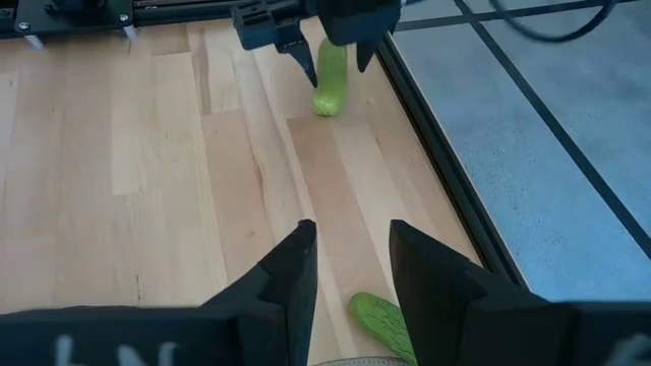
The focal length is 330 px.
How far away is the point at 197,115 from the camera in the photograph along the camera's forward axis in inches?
14.81

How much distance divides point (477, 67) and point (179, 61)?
1609 mm

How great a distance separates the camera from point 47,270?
282mm

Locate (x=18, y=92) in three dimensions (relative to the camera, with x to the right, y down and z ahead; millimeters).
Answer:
(-341, -102, 366)

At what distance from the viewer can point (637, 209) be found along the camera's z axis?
132.0 cm

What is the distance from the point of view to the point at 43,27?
38.2 centimetres

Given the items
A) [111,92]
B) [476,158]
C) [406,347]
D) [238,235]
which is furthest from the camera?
[476,158]

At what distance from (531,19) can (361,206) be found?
2.17m

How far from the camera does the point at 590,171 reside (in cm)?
138.9

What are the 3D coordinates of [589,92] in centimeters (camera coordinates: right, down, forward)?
(132.6, -45.6, 163.5)

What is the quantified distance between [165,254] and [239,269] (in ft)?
0.23

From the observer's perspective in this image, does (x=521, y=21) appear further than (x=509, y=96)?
Yes

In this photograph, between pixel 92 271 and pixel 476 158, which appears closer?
pixel 92 271

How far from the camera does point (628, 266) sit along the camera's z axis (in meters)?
1.20

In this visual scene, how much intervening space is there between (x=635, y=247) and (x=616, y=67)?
1073mm

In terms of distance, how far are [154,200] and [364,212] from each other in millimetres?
209

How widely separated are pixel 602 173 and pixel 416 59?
954 mm

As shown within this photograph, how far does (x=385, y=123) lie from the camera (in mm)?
400

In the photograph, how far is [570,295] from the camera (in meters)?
1.13

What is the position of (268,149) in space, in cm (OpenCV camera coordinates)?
(-6.2, -3.6, 36.5)

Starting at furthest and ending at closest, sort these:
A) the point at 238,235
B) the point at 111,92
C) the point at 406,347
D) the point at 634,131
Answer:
the point at 634,131
the point at 111,92
the point at 238,235
the point at 406,347

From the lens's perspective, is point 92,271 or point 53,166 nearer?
point 92,271

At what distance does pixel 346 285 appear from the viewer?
0.999ft
